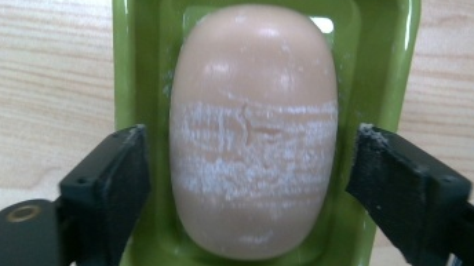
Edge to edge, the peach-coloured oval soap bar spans 2 inches.
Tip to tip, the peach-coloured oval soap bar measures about 3 inches.
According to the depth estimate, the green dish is 4 inches from the camera.
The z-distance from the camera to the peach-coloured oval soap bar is 3 inches.
